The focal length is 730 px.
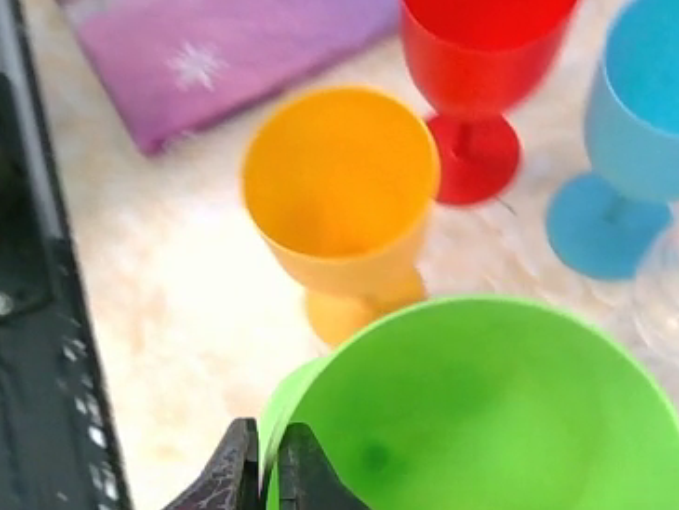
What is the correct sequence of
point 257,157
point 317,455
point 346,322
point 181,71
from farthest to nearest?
1. point 181,71
2. point 346,322
3. point 257,157
4. point 317,455

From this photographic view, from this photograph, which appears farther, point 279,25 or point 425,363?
point 279,25

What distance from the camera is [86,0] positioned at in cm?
55.6

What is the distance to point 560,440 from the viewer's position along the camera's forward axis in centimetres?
16.2

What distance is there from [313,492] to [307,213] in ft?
0.918

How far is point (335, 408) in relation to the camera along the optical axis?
16.5cm

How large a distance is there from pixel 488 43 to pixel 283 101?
164 mm

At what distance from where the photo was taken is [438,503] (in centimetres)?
17.7

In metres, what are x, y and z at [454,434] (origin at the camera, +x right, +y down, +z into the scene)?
(0.028, 0.044, 0.177)

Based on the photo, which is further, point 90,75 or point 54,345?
point 90,75

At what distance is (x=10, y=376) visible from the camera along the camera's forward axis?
0.458m

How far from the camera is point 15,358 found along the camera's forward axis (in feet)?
1.524

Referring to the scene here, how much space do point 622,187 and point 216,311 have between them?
9.79 inches

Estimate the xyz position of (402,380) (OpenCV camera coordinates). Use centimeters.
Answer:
(1.4, 2.9, 16.7)

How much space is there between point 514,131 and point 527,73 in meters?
0.150

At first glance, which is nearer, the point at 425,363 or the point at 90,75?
the point at 425,363

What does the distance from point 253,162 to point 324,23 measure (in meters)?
0.233

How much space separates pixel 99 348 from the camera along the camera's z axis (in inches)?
18.29

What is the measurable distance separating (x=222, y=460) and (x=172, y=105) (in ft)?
1.399

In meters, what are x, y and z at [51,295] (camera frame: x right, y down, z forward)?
(-0.194, 0.027, 0.479)

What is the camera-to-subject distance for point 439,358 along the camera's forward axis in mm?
161

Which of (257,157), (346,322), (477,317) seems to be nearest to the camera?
(477,317)

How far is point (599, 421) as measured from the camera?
0.151 m
